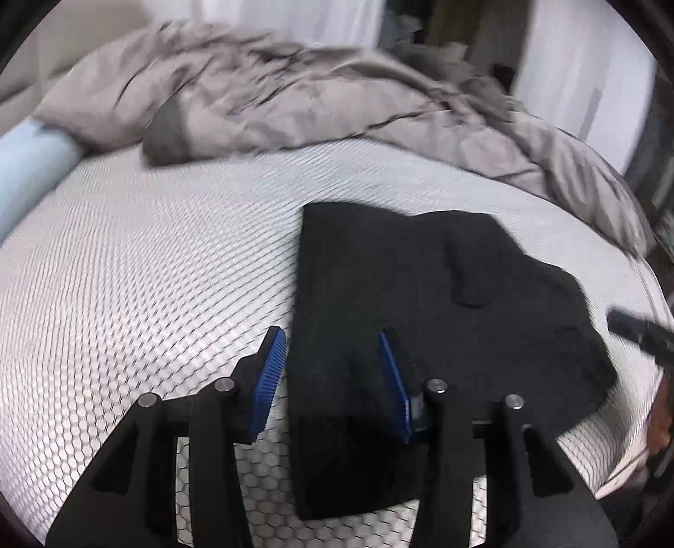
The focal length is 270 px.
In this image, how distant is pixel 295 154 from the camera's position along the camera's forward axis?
19.23 inches

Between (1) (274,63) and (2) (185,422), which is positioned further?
(1) (274,63)

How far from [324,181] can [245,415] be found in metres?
0.394

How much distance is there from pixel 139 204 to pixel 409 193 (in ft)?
1.418

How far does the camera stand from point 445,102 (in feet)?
1.880

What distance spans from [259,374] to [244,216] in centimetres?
26.7

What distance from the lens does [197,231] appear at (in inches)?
10.95

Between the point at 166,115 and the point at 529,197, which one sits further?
the point at 529,197

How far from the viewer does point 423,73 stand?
63.7cm

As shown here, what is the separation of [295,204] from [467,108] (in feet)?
1.940

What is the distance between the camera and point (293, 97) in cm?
51.5

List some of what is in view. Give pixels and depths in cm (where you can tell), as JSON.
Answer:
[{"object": "mattress", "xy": [145, 270], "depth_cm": 22.3}, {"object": "pants", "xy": [409, 322]}, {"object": "crumpled grey quilt", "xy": [295, 98], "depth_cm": 51.5}]

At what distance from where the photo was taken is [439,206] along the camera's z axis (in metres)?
0.403

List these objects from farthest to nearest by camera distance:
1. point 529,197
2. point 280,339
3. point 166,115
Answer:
point 529,197
point 166,115
point 280,339

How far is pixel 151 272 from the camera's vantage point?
0.729 feet

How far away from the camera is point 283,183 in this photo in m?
0.392

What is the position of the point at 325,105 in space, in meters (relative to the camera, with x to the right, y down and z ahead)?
(-0.025, -0.382, 0.518)

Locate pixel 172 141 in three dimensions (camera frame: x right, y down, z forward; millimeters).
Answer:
(-313, -252, 392)
